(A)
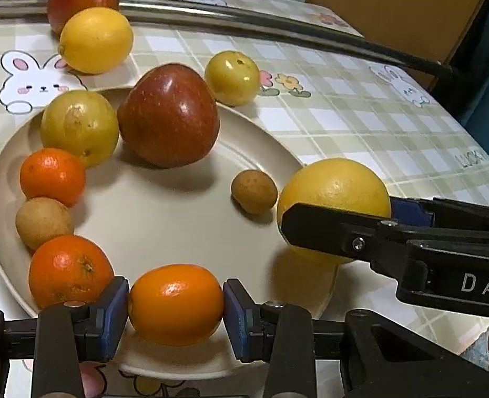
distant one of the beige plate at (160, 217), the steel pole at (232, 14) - the steel pole
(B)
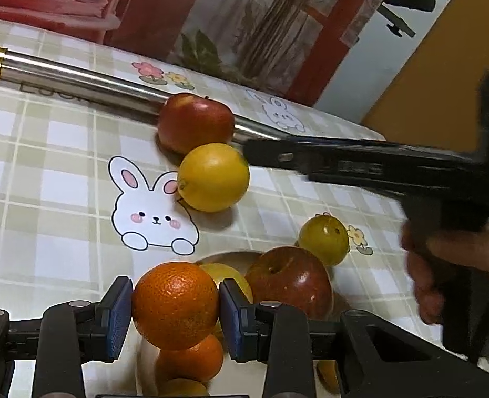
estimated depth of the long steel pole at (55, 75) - 31.7 centimeters
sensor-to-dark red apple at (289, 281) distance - 23.9 centimeters
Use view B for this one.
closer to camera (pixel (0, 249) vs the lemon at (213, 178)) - pixel (0, 249)
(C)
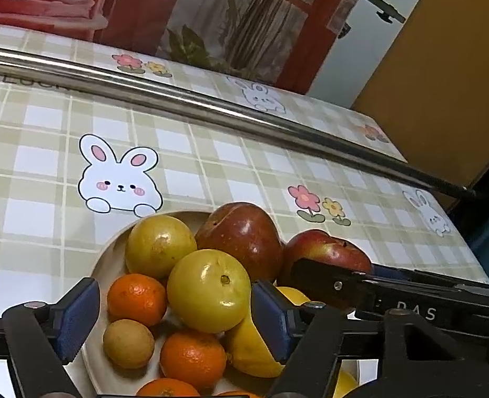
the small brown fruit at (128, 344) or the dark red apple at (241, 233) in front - the small brown fruit
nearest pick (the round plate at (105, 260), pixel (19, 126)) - the round plate at (105, 260)
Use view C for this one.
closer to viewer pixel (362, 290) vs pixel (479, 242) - pixel (362, 290)
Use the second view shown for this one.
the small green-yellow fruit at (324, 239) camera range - 33.8 centimeters
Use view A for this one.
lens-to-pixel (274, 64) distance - 42.1 centimeters
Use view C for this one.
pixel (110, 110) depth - 37.8 centimeters
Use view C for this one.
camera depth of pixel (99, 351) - 19.1 centimeters
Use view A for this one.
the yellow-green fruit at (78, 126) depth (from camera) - 19.3 centimeters
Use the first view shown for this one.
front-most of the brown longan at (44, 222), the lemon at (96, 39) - the brown longan
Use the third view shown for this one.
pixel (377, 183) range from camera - 55.5 centimeters
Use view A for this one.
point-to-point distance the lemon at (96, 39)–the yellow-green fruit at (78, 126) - 11.3 centimeters
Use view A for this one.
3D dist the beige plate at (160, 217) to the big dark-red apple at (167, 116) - 5.8 centimeters
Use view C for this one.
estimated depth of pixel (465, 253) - 55.2 centimeters
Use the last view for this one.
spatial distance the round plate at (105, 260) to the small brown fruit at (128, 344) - 5.7 centimeters
